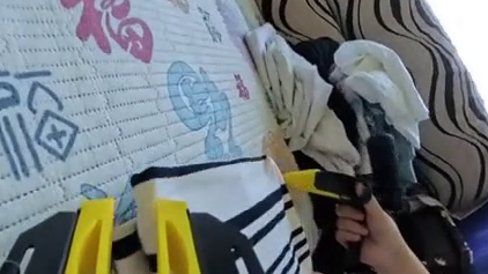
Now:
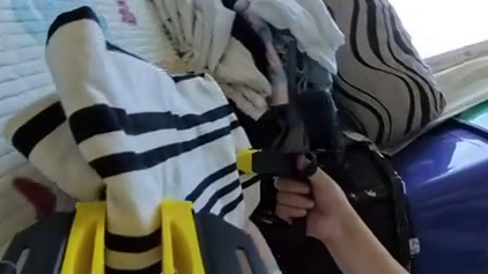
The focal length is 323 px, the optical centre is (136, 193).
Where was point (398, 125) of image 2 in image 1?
[469, 191]
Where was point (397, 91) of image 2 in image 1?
[470, 158]
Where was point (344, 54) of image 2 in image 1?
[425, 124]
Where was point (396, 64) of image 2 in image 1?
[469, 130]
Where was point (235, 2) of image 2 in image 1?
[330, 73]
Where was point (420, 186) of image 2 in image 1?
[485, 255]
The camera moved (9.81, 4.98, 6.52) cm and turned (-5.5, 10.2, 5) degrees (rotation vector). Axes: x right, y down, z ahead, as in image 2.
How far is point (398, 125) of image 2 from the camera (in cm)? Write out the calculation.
In image 1: (469, 191)
Lens distortion: too large to triangulate
Depth ≈ 90.5 cm
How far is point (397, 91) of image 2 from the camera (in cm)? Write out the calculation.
In image 1: (470, 158)
Lens distortion: too large to triangulate
Depth ≈ 87.2 cm
